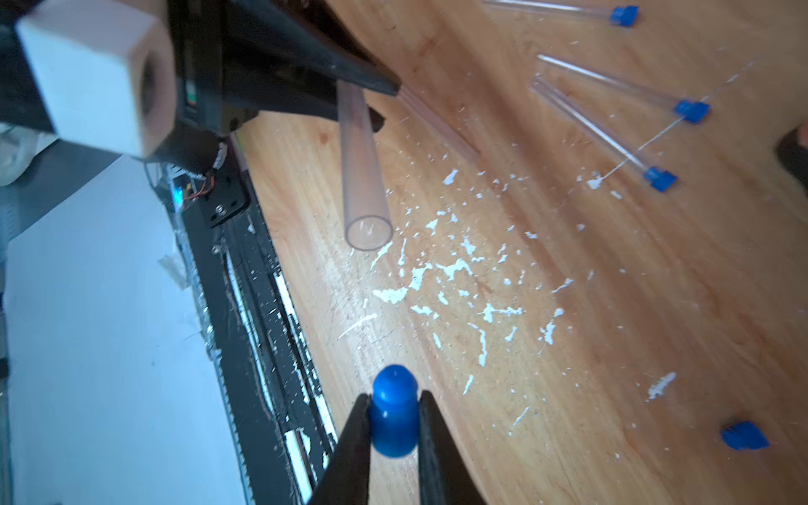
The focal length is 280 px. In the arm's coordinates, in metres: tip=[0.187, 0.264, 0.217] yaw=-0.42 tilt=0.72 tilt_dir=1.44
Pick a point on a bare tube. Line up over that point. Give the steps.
Bare tube: pixel (437, 123)
Where the gripper would land: (397, 407)
Error right in the image ≈ -0.001 m
Error up in the image ≈ 0.234 m
Image right, in the arm's axes = (cos(yaw), sin(yaw)) = (cos(-0.42), sin(-0.42)) = (0.913, -0.408)
Image up, in the arm's axes = (-sin(yaw), cos(yaw)) = (0.408, 0.913)
Move = error right * image right + error up * image up = -0.001 * (0.913, -0.408) + 0.234 * (0.408, 0.913) = (0.095, 0.214) m
Target = tip + move = (0.187, 0.264) + (0.095, 0.214) = (0.282, 0.478) m
Length of the move = sqrt(0.095^2 + 0.214^2) = 0.234 m
Lined up to begin with (within 0.02 m)? 0.234 >= 0.02, so no
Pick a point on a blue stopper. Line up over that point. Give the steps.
Blue stopper: pixel (394, 410)
Where the gripper would land: (397, 407)
Error right in the image ≈ 0.002 m
Error up in the image ≈ 0.002 m
Image right, in the arm's axes = (cos(yaw), sin(yaw)) = (cos(-0.42), sin(-0.42)) = (0.913, -0.408)
Image up, in the arm's axes = (-sin(yaw), cos(yaw)) = (0.408, 0.913)
Move = error right * image right + error up * image up = 0.002 * (0.913, -0.408) + 0.002 * (0.408, 0.913) = (0.003, 0.001) m
Target = tip + move = (0.187, 0.264) + (0.003, 0.001) = (0.190, 0.265) m
Length of the move = sqrt(0.003^2 + 0.001^2) = 0.003 m
Lined up to begin with (within 0.02 m)? 0.003 < 0.02, so yes
